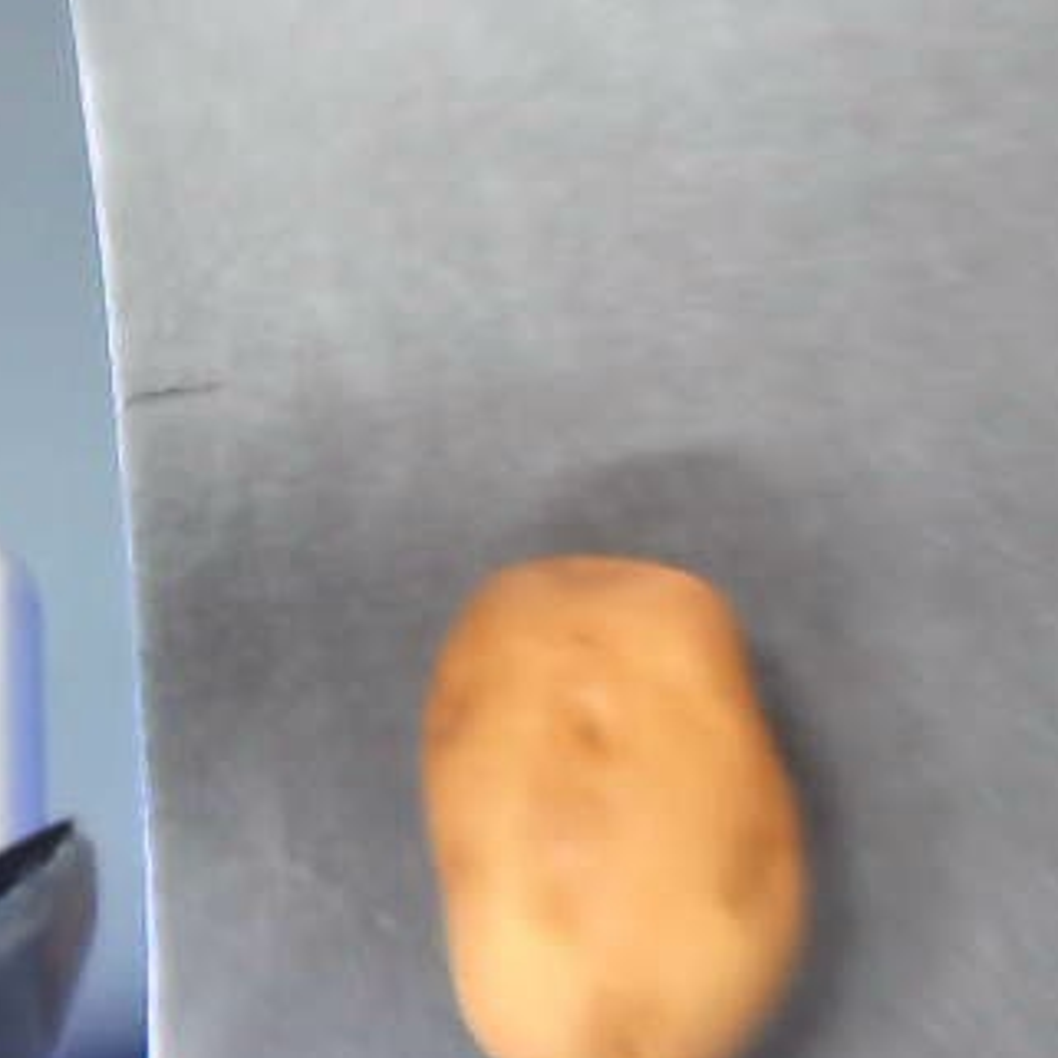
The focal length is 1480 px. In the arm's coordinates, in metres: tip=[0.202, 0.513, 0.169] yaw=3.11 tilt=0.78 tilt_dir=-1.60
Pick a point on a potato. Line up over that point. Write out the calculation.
Potato: pixel (617, 848)
Going straight down, the gripper lands at: (621, 1006)
Offset right in the picture ≈ -0.001 m
Offset up in the picture ≈ 0.024 m
Picture right, in the arm's axes = (cos(yaw), sin(yaw)) = (cos(3.11), sin(3.11)) = (-1.000, 0.032)
Picture up, in the arm's axes = (-sin(yaw), cos(yaw)) = (-0.032, -1.000)
Move = offset right × picture right + offset up × picture up = -0.001 × (-1.000, 0.032) + 0.024 × (-0.032, -1.000) = (0.000, -0.024) m
Target = tip + move = (0.202, 0.513) + (0.000, -0.024) = (0.202, 0.489) m
Length of the move = √(0.000² + (-0.024)²) = 0.024 m
Lined up already (within 0.02 m)? 0.024 ≥ 0.02, so no
